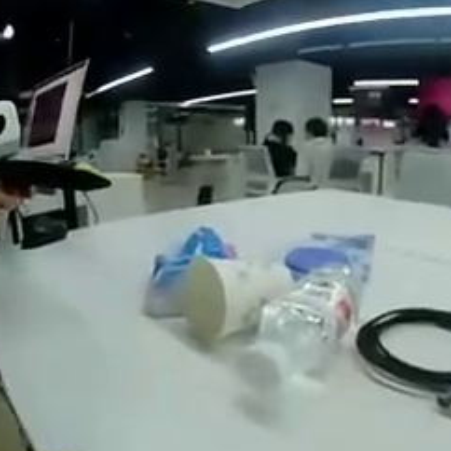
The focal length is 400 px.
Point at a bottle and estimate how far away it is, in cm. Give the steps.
Location: (304, 325)
Opposite edges: (264, 306), (336, 349)
Size in pixels = √((336 - 264)² + (349 - 306)²) = 84 px
Physical size ≈ 6.3 cm
Depth = focal length × physical size / size in pixels = 400 × 6.3 / 84 = 30.0 cm
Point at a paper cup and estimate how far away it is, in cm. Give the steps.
Location: (226, 293)
Opposite edges: (234, 332), (239, 262)
Size in pixels = √((239 - 234)² + (332 - 262)²) = 70 px
Physical size ≈ 5.9 cm
Depth = focal length × physical size / size in pixels = 400 × 5.9 / 70 = 33.7 cm
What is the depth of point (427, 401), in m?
0.259
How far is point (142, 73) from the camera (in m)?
4.710
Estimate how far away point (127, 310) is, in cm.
39.9
